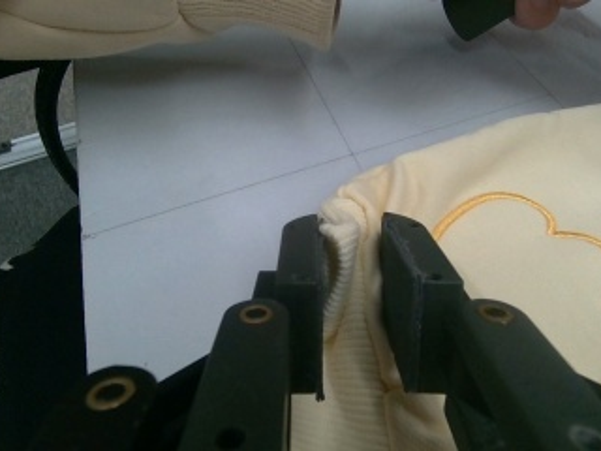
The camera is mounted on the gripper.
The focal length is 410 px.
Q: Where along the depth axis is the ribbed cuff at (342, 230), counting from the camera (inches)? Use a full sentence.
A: The range from the camera to the ribbed cuff at (342, 230) is 3.7 inches.
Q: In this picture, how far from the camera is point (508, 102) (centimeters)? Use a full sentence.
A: From the viewpoint of this photo, point (508, 102) is 17.4 centimeters away.
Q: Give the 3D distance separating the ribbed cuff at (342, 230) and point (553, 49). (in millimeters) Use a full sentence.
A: The actual distance between the ribbed cuff at (342, 230) and point (553, 49) is close to 168 millimeters.
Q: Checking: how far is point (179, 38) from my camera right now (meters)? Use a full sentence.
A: Along the camera's viewing axis, point (179, 38) is 0.176 meters out.
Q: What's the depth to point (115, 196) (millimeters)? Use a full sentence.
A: The distance from the camera to point (115, 196) is 162 millimeters.
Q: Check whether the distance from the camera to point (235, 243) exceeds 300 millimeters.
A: No.
